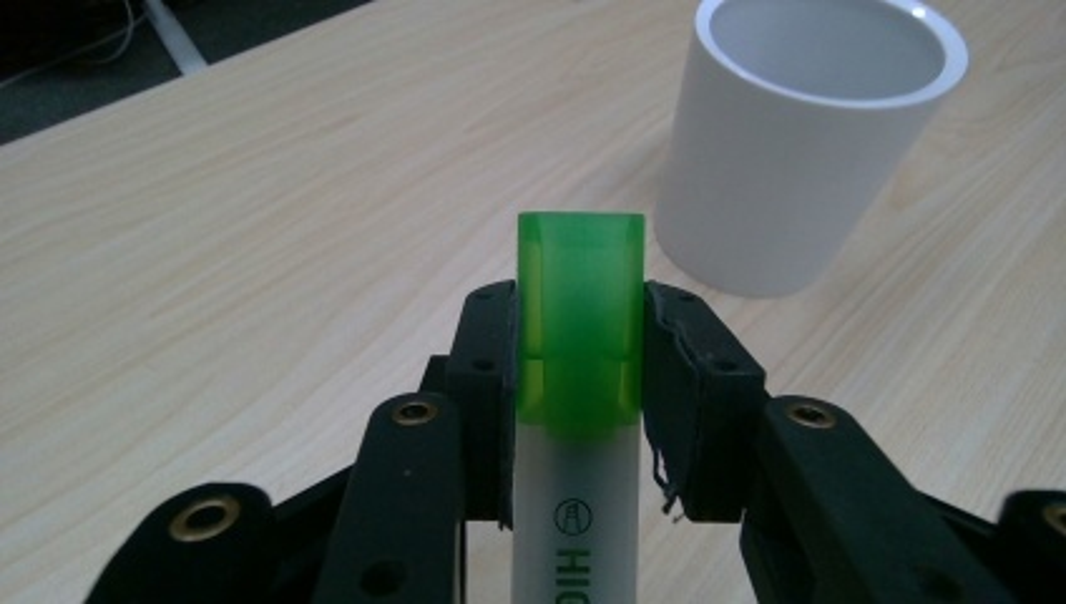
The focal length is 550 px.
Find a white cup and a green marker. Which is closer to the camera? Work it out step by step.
White cup: at (820, 76), depth ≈ 22.9 cm
Green marker: at (579, 247), depth ≈ 9.5 cm
Depths: 9.5 < 22.9
Answer: green marker
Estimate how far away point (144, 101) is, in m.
0.33
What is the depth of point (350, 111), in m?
0.32
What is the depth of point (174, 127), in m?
0.32
